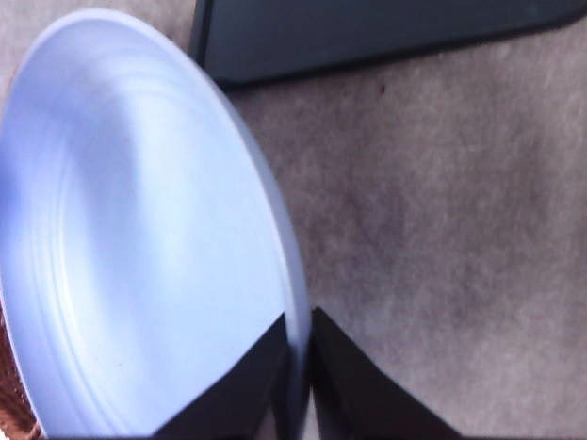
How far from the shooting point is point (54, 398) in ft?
0.676

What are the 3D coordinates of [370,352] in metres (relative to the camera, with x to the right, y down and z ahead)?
(0.038, 0.066, 0.210)

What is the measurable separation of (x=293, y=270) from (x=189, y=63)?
0.192ft

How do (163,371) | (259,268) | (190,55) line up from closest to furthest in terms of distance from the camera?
1. (259,268)
2. (163,371)
3. (190,55)

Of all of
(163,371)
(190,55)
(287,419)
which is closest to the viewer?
(287,419)

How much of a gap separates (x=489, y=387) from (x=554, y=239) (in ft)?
0.218

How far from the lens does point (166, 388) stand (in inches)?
6.96

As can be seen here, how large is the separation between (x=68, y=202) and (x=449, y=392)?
199 mm

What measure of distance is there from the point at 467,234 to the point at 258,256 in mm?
107

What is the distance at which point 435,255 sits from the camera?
198 millimetres

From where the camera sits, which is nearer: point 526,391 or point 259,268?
point 259,268

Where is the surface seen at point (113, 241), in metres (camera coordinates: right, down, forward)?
(-0.083, 0.010, 0.199)

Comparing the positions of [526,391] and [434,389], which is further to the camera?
[434,389]

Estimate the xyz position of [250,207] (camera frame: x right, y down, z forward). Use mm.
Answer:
(-13, -4, 132)

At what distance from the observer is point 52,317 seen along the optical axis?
22.0cm

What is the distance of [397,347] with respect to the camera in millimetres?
203

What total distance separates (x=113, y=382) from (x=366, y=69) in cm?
20.5

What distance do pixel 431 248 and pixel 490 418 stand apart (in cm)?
7.5

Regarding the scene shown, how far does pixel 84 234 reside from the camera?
0.694 ft

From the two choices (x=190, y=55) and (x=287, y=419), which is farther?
(x=190, y=55)

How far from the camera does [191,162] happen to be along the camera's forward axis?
152 mm

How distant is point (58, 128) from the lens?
193 mm

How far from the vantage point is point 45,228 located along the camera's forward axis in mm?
219
